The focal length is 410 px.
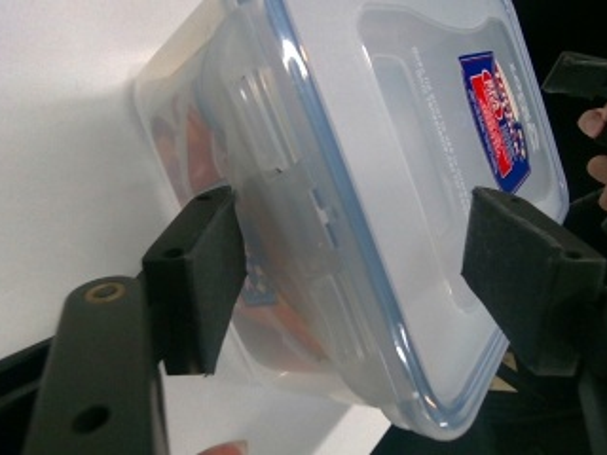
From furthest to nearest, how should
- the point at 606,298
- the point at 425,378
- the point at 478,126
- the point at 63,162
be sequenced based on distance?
1. the point at 478,126
2. the point at 63,162
3. the point at 425,378
4. the point at 606,298

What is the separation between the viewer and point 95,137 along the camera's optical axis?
11.7 centimetres

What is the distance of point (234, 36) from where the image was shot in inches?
3.18

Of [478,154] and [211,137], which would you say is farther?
[478,154]

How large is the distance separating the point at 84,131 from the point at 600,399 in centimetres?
13.1

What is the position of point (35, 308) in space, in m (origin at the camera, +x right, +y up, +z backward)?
(-0.063, -0.019, -0.100)

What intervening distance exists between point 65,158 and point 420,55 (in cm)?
9.9

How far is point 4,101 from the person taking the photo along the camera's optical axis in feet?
0.340

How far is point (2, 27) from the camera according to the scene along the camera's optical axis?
0.349 ft

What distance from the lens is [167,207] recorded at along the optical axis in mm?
128

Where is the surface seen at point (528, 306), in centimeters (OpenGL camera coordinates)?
(4.4, -1.5, -7.7)

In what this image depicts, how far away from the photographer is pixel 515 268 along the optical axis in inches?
3.20

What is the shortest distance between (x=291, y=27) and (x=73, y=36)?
75 millimetres

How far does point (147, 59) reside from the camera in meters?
0.133

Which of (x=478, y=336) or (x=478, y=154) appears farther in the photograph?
(x=478, y=154)

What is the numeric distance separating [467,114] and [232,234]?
0.086 m

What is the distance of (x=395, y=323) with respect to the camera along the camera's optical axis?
8.4 cm

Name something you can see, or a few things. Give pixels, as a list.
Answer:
- clear rectangular plastic container [351,190]
